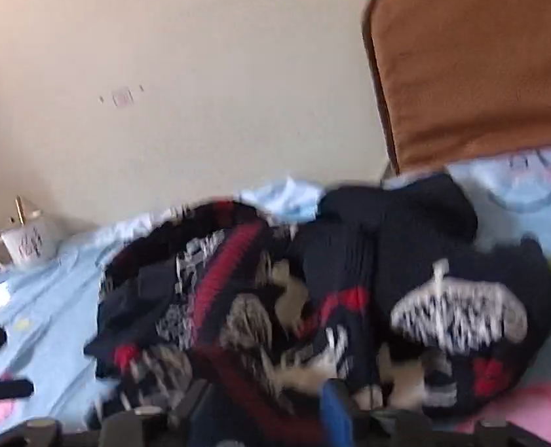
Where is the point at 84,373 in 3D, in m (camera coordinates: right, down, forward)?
(-0.175, 0.134, 0.405)

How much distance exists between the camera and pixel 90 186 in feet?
2.520

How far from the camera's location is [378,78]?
1.757 feet

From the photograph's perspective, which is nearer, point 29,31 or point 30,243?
point 29,31

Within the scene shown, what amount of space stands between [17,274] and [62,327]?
349mm

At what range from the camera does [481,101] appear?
0.500 meters

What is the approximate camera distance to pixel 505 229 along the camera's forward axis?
38.2 cm

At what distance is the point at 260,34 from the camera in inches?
22.54

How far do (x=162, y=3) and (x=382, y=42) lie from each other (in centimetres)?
29.0

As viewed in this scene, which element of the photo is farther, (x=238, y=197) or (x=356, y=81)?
(x=238, y=197)

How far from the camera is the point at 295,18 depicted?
0.551 m

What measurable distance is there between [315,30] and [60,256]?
1.868 ft

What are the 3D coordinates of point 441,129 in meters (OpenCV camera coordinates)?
(0.191, -0.111, 0.534)

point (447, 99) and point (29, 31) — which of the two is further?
point (29, 31)

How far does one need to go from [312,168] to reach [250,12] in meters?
0.217

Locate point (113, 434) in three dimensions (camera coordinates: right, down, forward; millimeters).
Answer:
(-30, 39, 81)

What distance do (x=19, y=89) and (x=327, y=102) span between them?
51.6 centimetres

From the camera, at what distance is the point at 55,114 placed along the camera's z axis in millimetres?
724

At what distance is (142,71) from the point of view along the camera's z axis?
25.36 inches

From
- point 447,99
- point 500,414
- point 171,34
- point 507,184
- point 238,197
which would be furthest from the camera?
point 238,197

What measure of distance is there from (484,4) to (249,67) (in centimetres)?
29.6

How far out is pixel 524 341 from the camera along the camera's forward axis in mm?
199

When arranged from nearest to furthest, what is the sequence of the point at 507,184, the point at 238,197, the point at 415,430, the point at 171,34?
1. the point at 415,430
2. the point at 507,184
3. the point at 171,34
4. the point at 238,197
